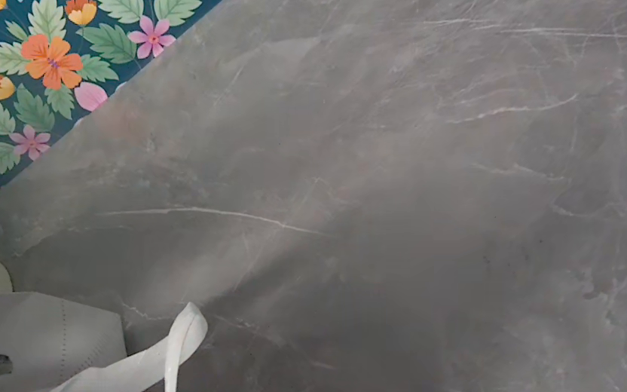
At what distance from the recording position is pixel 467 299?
366mm

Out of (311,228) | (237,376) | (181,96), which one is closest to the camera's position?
(237,376)

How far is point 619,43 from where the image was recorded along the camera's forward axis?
0.407 metres

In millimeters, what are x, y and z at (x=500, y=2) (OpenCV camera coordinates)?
(142, -140, 466)

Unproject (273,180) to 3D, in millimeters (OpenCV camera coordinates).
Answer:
(-41, -12, 490)

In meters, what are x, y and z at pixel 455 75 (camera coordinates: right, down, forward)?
(0.108, -0.086, 0.453)

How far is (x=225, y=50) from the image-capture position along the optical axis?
0.611 metres

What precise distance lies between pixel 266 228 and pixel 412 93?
6.36 inches

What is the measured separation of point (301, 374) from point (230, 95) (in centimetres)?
30.7

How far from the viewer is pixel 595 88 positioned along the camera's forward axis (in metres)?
0.399

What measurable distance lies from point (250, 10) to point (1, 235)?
1.506 ft

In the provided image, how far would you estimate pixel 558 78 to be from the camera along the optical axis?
413 millimetres

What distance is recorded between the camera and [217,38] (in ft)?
2.065

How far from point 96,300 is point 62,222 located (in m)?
0.149

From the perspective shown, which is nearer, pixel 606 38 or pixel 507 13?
pixel 606 38

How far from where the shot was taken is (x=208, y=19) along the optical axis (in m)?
0.646

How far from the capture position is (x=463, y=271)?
1.234 ft

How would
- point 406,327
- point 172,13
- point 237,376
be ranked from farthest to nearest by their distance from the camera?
1. point 172,13
2. point 237,376
3. point 406,327

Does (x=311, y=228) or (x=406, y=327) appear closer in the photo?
(x=406, y=327)

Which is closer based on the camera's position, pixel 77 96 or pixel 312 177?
pixel 312 177

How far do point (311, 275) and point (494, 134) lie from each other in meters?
0.166

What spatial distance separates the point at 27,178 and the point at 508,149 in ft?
2.101

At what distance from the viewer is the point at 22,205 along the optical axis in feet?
2.242
